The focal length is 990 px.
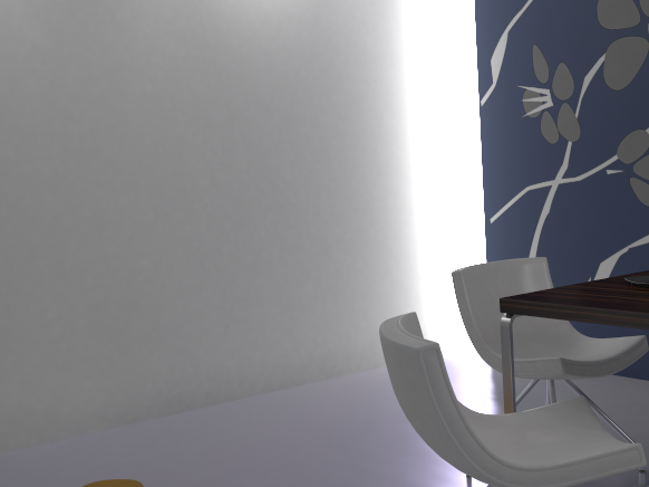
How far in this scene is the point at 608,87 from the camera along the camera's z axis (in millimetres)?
5184

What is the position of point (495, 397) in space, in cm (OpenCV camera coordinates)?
(88, 78, 506)

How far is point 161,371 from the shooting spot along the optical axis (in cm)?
514

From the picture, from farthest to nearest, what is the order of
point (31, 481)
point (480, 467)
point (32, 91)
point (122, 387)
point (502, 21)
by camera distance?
point (502, 21) → point (122, 387) → point (32, 91) → point (31, 481) → point (480, 467)

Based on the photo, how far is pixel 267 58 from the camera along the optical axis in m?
5.43

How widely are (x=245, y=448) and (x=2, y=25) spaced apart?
2.20 meters

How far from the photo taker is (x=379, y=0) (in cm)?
588

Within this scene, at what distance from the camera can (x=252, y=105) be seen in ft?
17.7

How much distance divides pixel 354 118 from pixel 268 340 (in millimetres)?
1373

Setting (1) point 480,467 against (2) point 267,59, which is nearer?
(1) point 480,467

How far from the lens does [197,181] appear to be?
17.1 ft

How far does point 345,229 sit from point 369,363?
82 cm

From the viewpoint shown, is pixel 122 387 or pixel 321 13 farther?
pixel 321 13

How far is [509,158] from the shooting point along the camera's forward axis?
229 inches

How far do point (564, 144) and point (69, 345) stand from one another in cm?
282

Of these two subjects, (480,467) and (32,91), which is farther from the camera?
(32,91)

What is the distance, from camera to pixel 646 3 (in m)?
4.93

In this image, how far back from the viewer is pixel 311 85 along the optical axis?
5616mm

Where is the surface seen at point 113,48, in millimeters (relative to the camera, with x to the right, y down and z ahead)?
(-1030, -955, 4916)

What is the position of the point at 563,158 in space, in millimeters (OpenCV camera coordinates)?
(1351, -480, 5484)

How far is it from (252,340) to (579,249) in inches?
73.7

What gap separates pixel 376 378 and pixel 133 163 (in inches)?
72.3

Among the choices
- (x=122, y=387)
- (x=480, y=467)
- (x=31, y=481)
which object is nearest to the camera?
(x=480, y=467)
